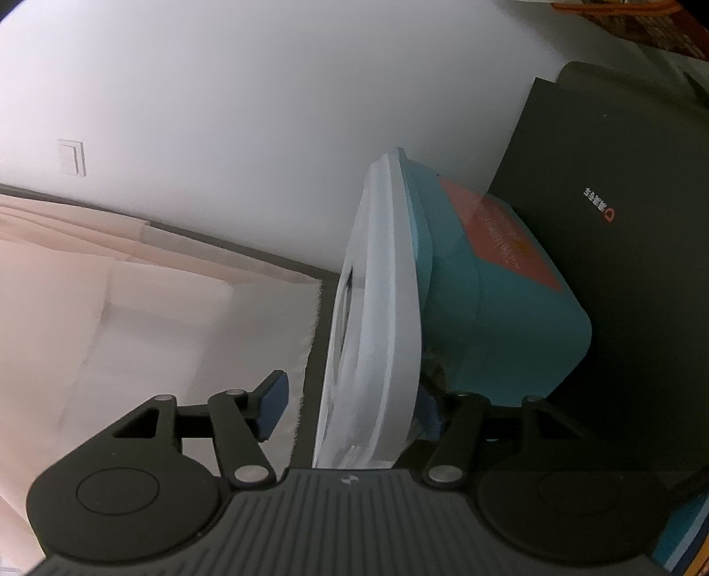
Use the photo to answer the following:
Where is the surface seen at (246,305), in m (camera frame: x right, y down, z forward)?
(-0.167, 0.008, 0.507)

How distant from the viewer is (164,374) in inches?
15.49

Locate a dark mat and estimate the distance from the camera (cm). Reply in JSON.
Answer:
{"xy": [621, 284], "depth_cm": 16.8}

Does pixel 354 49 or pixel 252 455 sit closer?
pixel 252 455

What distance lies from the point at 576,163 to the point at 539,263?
116 mm

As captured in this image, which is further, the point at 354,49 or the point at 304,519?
the point at 354,49

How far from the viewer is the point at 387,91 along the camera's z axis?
374 millimetres

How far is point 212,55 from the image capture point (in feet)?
1.11

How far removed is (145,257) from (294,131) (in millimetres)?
339

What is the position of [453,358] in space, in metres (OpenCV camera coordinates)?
(0.057, 0.032, 0.176)

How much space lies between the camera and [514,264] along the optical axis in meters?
0.20

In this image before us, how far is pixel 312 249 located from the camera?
58.4 cm

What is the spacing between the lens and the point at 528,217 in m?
0.30

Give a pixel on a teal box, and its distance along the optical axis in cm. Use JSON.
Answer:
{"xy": [496, 310], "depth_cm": 17.5}

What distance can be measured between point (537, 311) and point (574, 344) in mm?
43

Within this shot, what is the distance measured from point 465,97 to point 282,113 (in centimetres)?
25.6

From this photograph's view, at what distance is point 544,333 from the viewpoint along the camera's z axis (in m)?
0.18

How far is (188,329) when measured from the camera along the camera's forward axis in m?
0.45

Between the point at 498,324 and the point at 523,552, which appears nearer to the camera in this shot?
the point at 523,552
